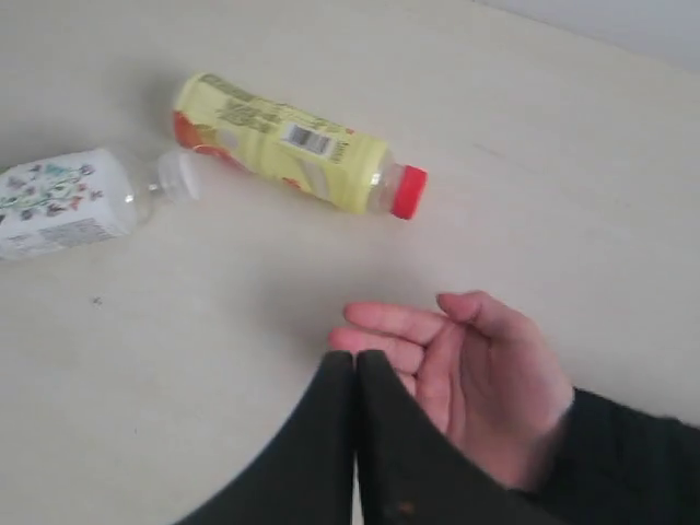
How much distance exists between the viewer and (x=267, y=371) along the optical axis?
16.25 inches

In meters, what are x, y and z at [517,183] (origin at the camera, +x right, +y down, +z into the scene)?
(0.142, -0.049, 0.452)

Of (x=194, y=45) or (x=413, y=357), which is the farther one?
(x=194, y=45)

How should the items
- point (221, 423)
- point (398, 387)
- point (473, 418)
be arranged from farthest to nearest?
point (221, 423)
point (473, 418)
point (398, 387)

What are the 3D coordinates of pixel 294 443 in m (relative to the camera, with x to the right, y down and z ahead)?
(-0.008, 0.030, 0.080)

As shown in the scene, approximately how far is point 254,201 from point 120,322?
0.462 ft

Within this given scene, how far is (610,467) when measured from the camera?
10.30 inches

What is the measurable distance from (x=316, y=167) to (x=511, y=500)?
0.346m

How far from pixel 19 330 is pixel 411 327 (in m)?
0.314

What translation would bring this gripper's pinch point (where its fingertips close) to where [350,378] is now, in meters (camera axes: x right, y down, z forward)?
(-0.001, -0.008, -0.018)

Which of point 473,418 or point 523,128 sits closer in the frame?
point 473,418

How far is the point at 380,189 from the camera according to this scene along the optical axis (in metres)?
0.403

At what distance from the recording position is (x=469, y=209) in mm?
446

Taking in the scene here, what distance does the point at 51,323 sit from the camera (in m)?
0.425

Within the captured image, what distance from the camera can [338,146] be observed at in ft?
1.303

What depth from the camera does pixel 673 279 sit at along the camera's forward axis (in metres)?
0.427

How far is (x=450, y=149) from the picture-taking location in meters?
0.461

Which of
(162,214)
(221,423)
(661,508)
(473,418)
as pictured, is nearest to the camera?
(661,508)

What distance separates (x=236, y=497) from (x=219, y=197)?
40.2 cm

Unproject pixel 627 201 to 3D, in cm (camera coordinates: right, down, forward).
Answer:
(22.9, -3.2, 44.6)

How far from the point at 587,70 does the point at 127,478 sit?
1.638 feet

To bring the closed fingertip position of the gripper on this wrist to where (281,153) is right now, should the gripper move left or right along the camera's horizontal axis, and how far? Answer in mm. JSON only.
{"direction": "left", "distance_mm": 51}

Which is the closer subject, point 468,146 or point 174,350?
point 174,350

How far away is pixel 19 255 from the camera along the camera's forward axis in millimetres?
414

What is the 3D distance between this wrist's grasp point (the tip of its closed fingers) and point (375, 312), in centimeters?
18.8

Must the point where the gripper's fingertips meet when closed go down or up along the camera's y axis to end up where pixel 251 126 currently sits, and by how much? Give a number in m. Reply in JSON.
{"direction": "up", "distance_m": 0.120}

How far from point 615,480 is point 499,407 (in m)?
0.062
